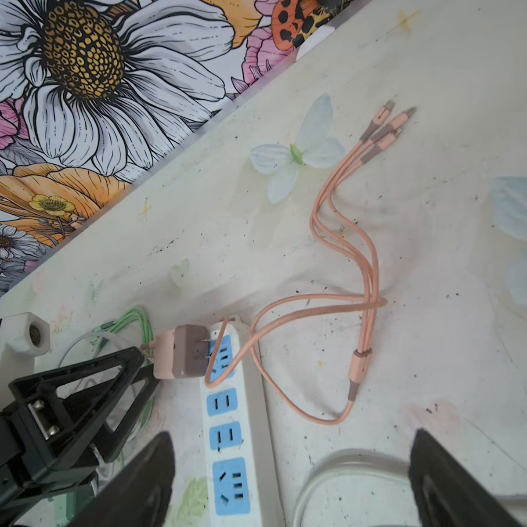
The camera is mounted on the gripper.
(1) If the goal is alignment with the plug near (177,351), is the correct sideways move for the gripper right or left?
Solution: Left.
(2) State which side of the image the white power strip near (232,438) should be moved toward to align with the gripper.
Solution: Right.
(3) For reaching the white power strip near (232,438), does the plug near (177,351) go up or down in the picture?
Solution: Down.
